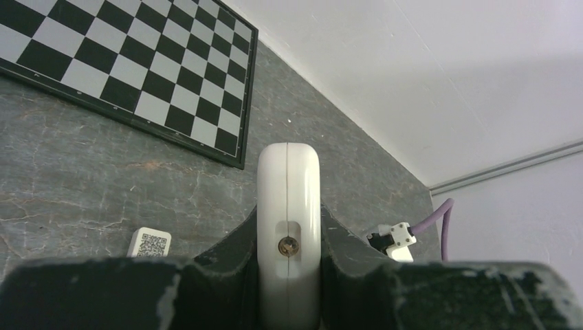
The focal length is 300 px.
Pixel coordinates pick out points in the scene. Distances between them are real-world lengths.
the point at (239, 98) ↔ the point at (265, 166) distance = 426 mm
the point at (189, 89) ↔ the point at (133, 150) distance = 117 mm
the point at (529, 71) ↔ the point at (298, 315) distance = 803 mm
the point at (298, 315) distance to camera = 73 mm
sensor-to-point at (265, 166) distance = 75 mm
